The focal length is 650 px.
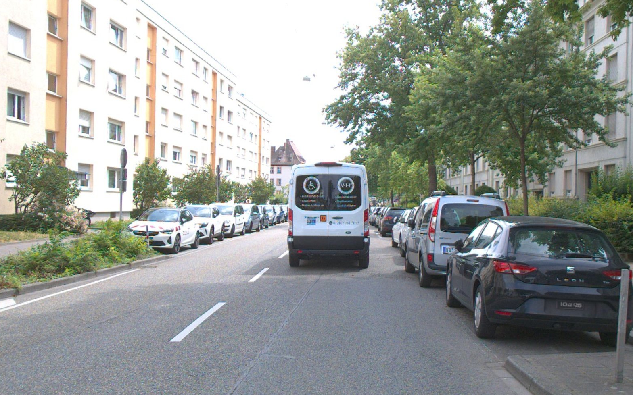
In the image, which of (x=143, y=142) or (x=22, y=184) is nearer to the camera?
(x=22, y=184)

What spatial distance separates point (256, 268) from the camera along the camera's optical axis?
15683mm

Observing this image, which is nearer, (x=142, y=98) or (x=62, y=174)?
(x=62, y=174)

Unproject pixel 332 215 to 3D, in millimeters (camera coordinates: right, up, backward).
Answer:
(360, -397, -14867)

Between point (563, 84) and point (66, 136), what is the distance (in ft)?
77.6

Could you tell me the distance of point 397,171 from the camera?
7484cm

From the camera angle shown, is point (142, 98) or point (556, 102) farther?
point (142, 98)

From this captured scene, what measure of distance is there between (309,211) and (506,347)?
27.4 feet

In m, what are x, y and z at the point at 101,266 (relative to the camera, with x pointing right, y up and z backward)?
(-5.17, -1.58, -15.59)

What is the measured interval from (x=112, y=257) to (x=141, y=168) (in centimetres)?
2954

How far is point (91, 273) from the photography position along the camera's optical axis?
14290 mm

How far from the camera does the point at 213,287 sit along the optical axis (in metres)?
11.9

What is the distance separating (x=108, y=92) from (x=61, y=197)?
1205 centimetres

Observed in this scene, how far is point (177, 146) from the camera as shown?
5783 centimetres

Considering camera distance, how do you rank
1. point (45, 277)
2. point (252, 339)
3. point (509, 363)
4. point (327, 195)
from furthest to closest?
point (327, 195)
point (45, 277)
point (252, 339)
point (509, 363)

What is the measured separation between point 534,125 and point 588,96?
2460 mm

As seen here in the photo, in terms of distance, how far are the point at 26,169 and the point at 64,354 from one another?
2225cm

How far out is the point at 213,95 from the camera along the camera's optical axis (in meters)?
70.6

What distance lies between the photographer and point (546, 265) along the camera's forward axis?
285 inches

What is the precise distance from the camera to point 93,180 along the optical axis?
3614cm

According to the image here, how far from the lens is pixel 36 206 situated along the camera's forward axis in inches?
1048

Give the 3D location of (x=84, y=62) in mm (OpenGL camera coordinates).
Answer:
(-12558, 6974, -35294)

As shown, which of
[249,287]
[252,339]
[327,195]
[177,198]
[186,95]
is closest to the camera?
[252,339]
